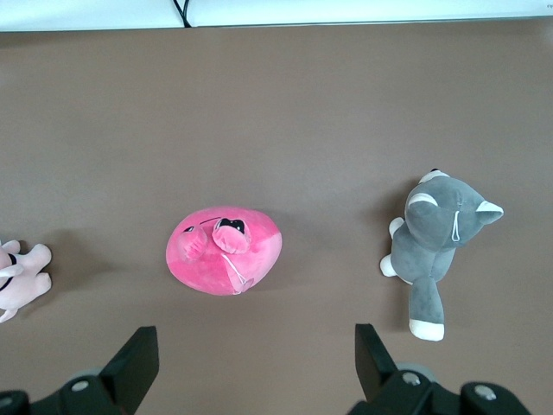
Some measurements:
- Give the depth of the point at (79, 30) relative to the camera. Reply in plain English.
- The point at (79, 30) sits 642 millimetres from the camera.
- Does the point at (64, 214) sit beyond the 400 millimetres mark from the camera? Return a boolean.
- true
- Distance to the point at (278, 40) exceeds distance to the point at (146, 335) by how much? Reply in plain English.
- Seen from the camera, the point at (278, 40) lies further off than the point at (146, 335) by about 502 millimetres.
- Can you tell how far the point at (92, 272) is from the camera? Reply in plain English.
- Looking through the camera, the point at (92, 272) is about 633 millimetres away.
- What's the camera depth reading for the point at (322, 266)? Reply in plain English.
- The depth of the point at (322, 266) is 633 millimetres.
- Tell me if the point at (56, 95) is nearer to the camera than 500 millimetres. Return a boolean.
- false
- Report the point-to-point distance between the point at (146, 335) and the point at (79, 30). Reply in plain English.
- Going straight from the point at (146, 335) to the point at (79, 30) covers 723 millimetres.
